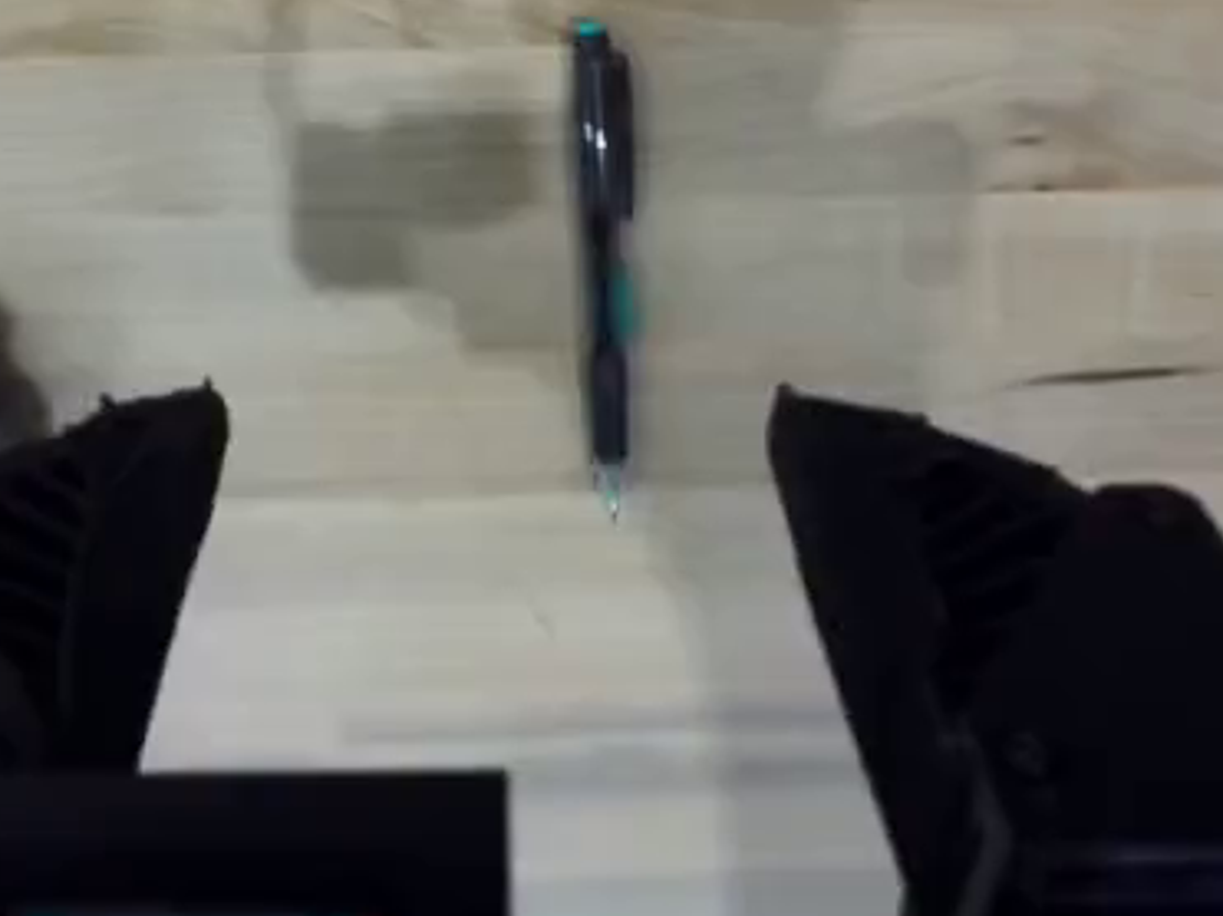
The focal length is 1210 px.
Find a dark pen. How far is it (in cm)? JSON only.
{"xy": [601, 103], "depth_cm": 33.9}
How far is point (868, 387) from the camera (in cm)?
36.9
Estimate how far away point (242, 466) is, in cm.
37.5
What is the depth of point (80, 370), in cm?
36.6
